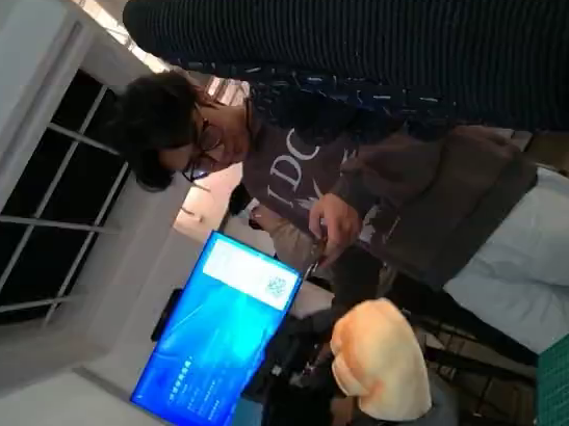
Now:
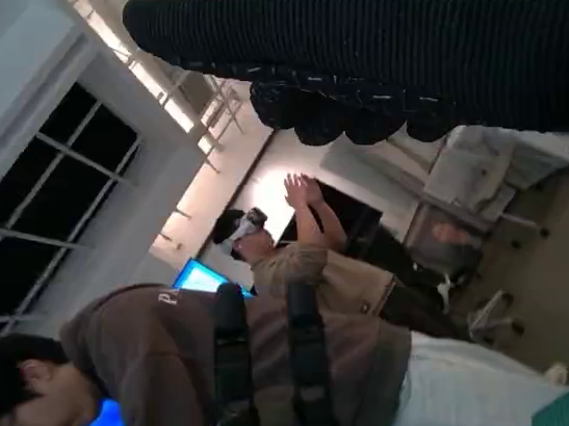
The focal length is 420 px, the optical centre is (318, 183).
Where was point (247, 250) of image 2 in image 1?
[264, 219]
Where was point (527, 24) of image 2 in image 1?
on the gripper
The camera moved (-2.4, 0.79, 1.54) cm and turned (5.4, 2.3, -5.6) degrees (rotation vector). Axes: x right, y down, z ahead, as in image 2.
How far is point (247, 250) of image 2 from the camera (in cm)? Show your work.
In image 1: (264, 219)
Lens distortion: small
Without the rotation = (264, 219) rotated by (-5.4, -2.3, 5.6) degrees = (241, 253)
Disparity in x = 241 - 247 = -6 px, too small to triangulate
Depth ≈ 148.6 cm
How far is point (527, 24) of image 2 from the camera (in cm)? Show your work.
In image 1: it moves with the camera, so can't triangulate
Depth ≈ 6.3 cm
